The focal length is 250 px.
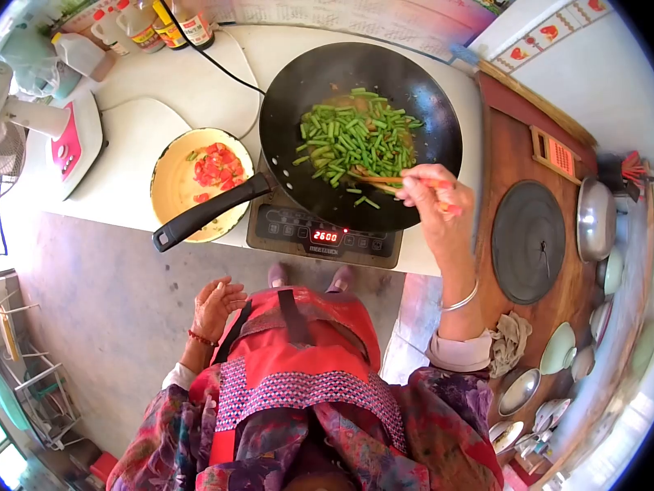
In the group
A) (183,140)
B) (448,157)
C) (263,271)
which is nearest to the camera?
(448,157)

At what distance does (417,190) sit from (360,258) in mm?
223

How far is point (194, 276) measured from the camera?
1.121 m

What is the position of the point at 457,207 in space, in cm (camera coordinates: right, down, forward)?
(12.7, -3.6, 21.7)

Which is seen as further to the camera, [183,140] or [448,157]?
[183,140]

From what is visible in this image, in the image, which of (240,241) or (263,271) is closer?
(240,241)

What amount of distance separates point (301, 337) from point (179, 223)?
235 millimetres

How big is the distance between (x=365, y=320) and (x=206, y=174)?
49.8cm

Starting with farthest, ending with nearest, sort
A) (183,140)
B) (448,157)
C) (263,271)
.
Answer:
(263,271)
(183,140)
(448,157)

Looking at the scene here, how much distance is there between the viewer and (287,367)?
0.751ft

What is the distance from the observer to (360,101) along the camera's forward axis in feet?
1.298

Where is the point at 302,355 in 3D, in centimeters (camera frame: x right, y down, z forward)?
(-2.5, 11.7, 25.0)

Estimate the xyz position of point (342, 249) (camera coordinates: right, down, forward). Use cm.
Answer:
(2.7, 0.7, 44.4)

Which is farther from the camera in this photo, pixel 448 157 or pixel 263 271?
pixel 263 271

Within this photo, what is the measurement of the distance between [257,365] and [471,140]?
62.3 centimetres

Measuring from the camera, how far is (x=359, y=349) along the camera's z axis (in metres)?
0.405

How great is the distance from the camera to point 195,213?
288 millimetres

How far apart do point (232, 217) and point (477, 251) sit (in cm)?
53.1

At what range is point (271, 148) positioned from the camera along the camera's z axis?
0.347m

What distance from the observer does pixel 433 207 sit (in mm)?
235

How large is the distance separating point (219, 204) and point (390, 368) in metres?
1.124

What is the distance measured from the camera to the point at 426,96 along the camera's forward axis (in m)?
0.362

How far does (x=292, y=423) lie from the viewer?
0.603 feet
